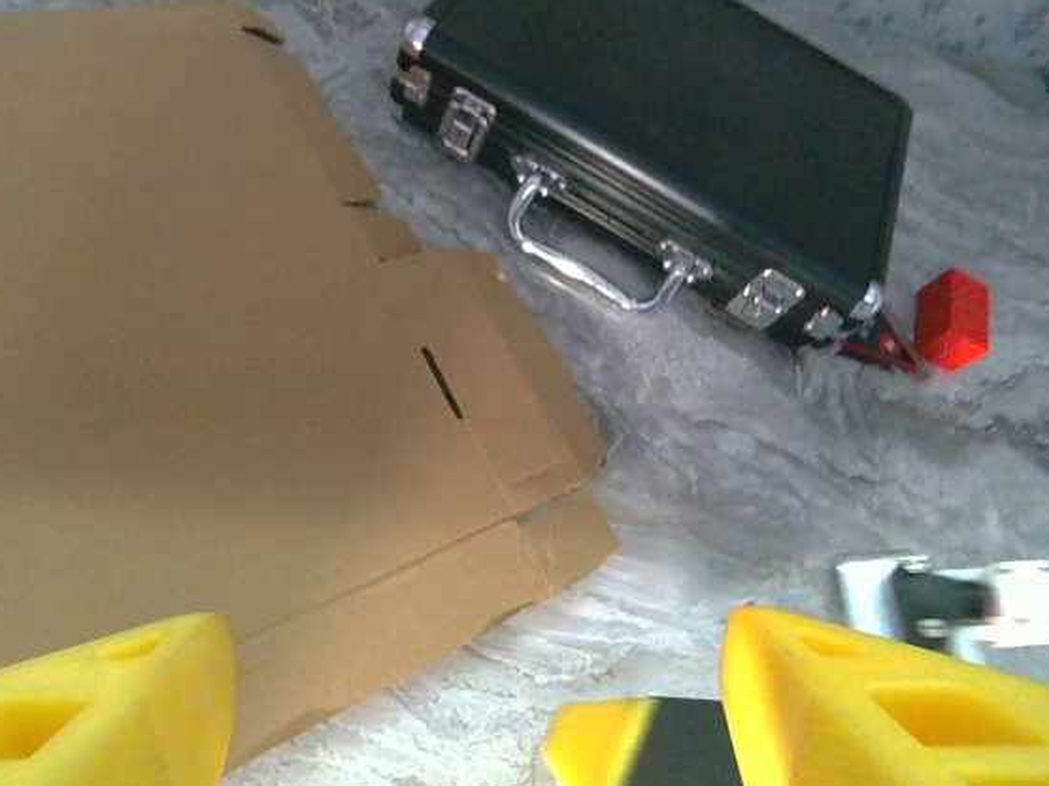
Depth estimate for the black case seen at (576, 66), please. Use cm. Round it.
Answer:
That's 41 centimetres.
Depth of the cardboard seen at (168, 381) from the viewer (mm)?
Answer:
I'd say 303 millimetres.
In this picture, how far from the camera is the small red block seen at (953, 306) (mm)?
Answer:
Close to 466 millimetres.
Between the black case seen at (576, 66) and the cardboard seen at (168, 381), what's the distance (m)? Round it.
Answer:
Approximately 0.28 metres.
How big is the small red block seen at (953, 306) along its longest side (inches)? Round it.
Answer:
Around 3 inches long.
